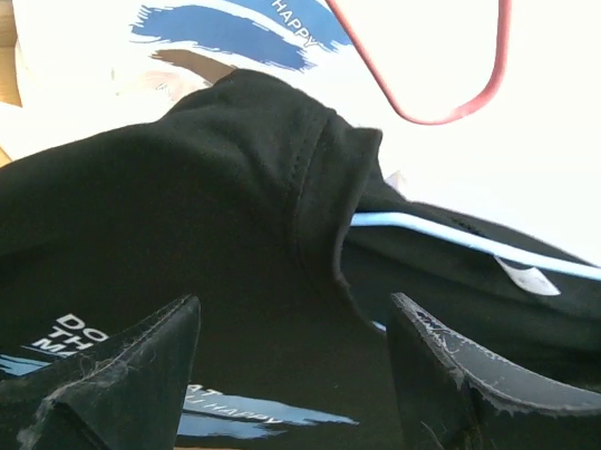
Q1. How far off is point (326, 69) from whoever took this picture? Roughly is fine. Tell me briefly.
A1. Roughly 43 cm.

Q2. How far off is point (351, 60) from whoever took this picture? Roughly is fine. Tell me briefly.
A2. Roughly 42 cm.

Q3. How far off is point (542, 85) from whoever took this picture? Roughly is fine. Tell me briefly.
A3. Roughly 51 cm.

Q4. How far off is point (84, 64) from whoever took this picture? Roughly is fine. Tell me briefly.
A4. Roughly 43 cm.

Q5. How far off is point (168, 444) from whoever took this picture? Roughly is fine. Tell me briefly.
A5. Roughly 12 cm.

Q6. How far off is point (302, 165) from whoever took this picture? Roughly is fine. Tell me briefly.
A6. Roughly 16 cm.

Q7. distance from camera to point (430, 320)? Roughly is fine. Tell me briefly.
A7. Looks like 11 cm.

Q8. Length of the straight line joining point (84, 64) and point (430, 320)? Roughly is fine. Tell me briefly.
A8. About 44 cm apart.

